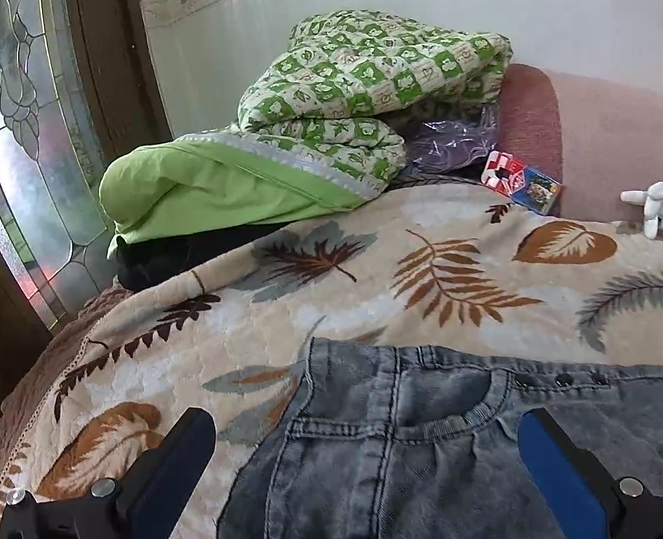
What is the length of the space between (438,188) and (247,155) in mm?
261

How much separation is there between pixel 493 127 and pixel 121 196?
1.846 ft

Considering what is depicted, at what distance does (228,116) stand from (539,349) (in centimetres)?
96.5

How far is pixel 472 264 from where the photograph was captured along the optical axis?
0.367 m

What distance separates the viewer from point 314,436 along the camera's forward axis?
0.201 metres

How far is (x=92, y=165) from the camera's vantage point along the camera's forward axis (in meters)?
0.729

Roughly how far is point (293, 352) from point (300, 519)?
0.540ft

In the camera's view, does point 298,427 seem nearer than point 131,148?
Yes

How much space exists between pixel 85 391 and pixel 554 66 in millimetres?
958

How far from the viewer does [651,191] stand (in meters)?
0.362

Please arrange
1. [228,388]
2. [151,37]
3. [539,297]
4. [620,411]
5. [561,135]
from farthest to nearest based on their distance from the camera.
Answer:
1. [151,37]
2. [561,135]
3. [539,297]
4. [228,388]
5. [620,411]

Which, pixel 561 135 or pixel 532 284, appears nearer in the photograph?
pixel 532 284

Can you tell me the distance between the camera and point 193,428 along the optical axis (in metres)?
0.092

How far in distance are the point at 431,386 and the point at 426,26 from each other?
0.657m

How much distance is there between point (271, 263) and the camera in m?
0.430

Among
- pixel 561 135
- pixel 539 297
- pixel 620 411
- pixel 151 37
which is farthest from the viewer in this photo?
pixel 151 37

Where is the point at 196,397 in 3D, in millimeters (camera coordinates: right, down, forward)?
(-120, 108, 281)

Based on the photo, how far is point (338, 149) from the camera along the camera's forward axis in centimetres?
46.1

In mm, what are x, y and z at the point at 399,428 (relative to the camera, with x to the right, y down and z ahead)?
(40, 95, 197)

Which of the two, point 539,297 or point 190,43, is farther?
point 190,43

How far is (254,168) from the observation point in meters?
0.423

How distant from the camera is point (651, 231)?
366 millimetres

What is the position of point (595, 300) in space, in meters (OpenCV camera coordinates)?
(0.268, 0.025, 0.291)
